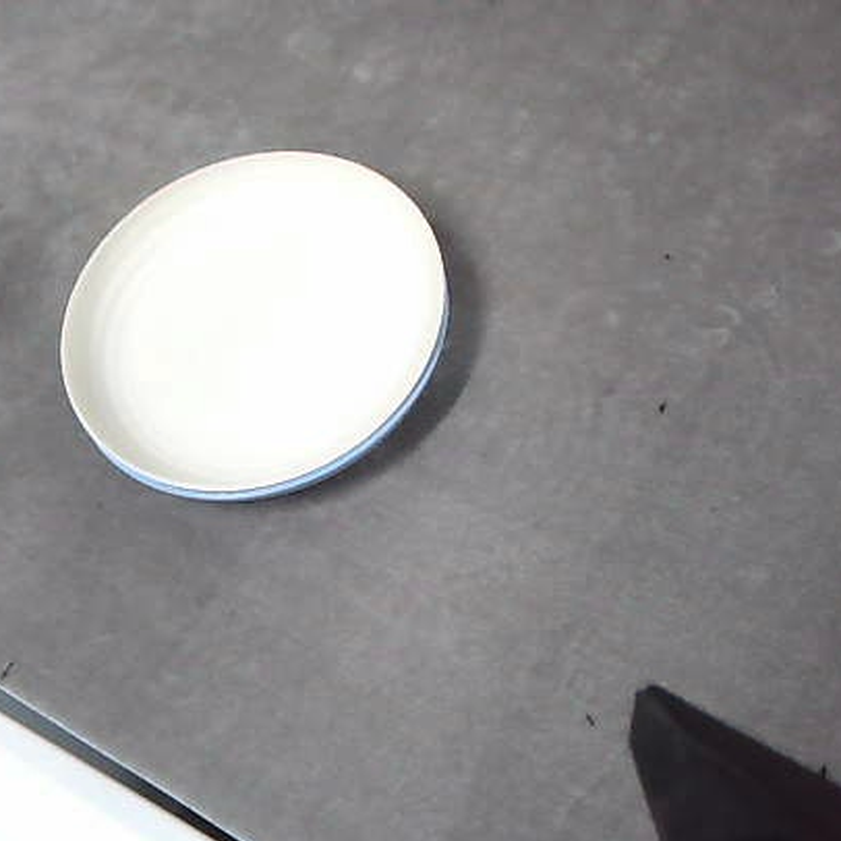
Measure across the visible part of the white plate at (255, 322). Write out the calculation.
Real span ≈ 20.3 cm
Edge pixels: (77, 415), (433, 237)
Span in pixels = √((433 - 77)² + (415 - 237)²) = 398 px
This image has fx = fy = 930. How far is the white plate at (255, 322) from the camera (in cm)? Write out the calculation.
Depth = focal length × real span / span in pixels = 930 × 20.3 / 398 = 47.4 cm
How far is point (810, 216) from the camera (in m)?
0.449
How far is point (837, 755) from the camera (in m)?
0.342
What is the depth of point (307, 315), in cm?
49.3
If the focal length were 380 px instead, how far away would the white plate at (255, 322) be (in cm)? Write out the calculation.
Depth = focal length × real span / span in pixels = 380 × 20.3 / 398 = 19.4 cm
